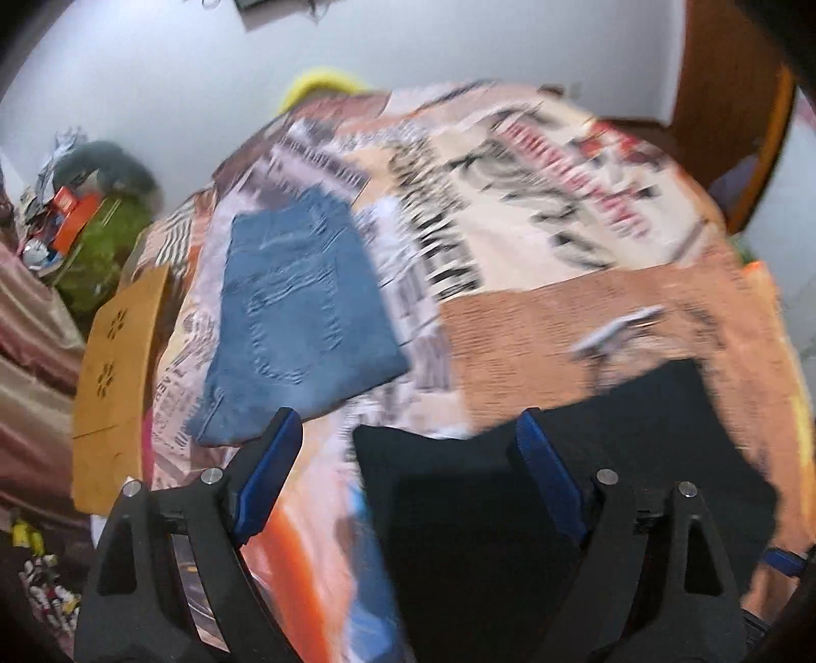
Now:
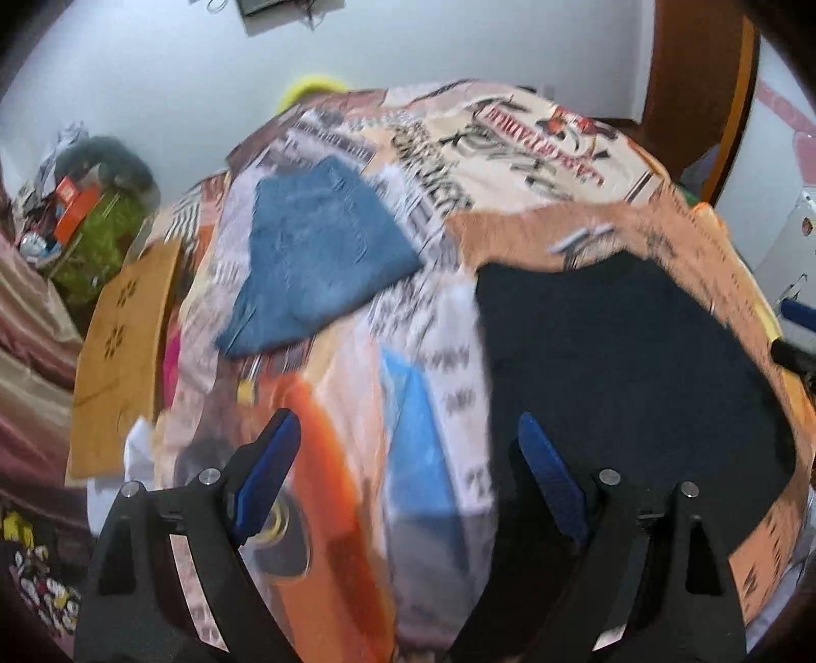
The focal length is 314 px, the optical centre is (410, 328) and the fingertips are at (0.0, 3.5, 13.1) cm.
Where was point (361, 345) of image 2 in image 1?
[328, 469]
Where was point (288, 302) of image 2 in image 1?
[257, 389]
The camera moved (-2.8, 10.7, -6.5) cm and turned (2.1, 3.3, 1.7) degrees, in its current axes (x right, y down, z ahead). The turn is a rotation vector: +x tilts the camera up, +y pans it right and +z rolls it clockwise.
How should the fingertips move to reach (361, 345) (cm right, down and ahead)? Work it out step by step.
Same point in image 1: (328, 469)
Lens distortion: too large to triangulate
Estimated depth ≈ 28.4 cm
Right of the camera = (x - centre x) × depth / focal length = (361 - 410) × 28.4 / 314 = -4.4 cm
Down from the camera = (y - centre y) × depth / focal length = (345 - 328) × 28.4 / 314 = 1.5 cm
From the fingertips = (right, down, depth) - fingertips = (-4.4, 1.5, 28.4) - (0.0, 3.5, 13.1) = (-4.4, -2.0, 15.3) cm
Between the fingers? no
